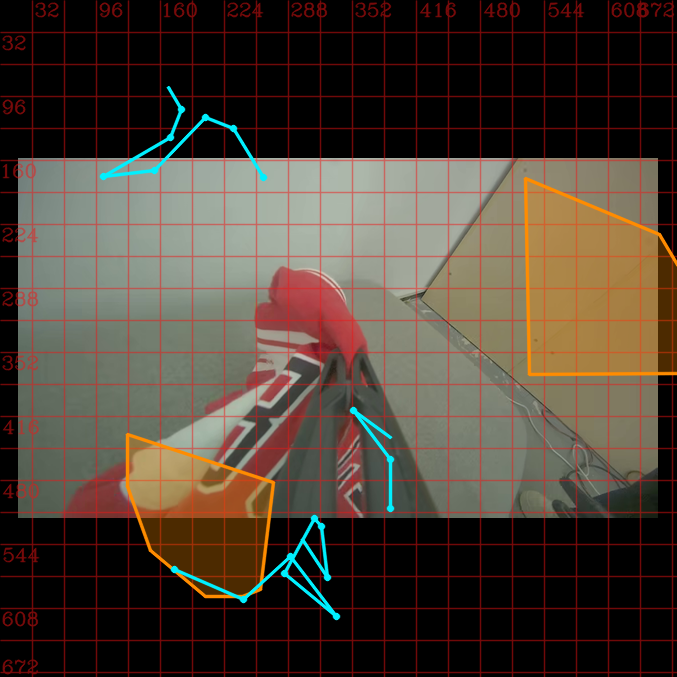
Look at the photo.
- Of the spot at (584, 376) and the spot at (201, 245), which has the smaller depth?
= spot at (201, 245)
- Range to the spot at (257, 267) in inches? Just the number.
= 22.5
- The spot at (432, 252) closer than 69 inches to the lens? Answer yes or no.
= Yes.
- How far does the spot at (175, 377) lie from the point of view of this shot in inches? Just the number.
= 9.8
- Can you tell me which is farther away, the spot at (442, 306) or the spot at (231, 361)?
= spot at (442, 306)
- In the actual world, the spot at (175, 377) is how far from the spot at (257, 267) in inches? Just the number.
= 15.5
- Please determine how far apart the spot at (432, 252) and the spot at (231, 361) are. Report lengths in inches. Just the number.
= 42.4
